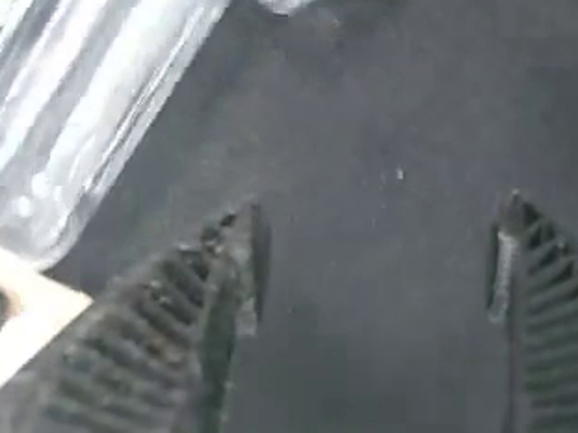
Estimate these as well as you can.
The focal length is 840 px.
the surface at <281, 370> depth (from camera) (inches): 10.6
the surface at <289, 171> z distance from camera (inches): 9.6
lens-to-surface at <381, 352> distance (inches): 10.5
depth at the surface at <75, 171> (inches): 9.1
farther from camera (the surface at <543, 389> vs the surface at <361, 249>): surface at <361, 249>
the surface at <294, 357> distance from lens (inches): 10.5
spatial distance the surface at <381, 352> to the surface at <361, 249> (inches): 1.4
